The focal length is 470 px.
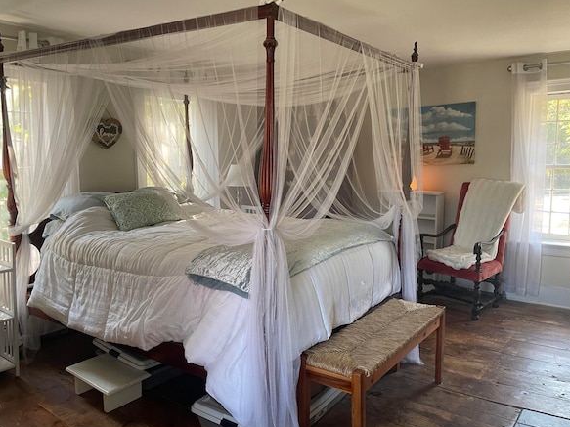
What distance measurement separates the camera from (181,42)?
98.4 inches

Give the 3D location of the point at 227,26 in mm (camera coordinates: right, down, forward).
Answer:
(-284, -918, 2293)

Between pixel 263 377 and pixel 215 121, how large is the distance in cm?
131

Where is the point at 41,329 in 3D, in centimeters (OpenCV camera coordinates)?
(-194, 93, 371)

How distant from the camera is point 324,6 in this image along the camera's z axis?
307 cm

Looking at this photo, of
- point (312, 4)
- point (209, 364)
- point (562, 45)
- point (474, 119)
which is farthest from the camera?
point (474, 119)

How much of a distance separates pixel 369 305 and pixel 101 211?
82.9 inches

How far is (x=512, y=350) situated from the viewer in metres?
3.63

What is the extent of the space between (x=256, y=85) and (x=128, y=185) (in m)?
2.35

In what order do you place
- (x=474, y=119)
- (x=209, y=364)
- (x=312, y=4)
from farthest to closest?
(x=474, y=119)
(x=312, y=4)
(x=209, y=364)

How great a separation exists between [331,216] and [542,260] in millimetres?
2701

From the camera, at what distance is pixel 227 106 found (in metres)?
2.43

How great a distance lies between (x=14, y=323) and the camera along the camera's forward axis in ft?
10.3

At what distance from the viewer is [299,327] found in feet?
7.80

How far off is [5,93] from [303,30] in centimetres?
237

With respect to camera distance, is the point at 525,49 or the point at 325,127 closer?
the point at 325,127

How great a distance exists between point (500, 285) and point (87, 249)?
395 cm

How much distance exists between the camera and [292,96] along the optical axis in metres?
2.36

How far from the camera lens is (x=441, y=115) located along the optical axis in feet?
17.1

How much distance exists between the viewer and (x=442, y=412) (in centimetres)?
274

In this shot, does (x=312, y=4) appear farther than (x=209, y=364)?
Yes

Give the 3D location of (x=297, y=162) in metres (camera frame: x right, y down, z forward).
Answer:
(0.07, -0.26, 2.42)

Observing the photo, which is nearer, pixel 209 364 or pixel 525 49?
pixel 209 364
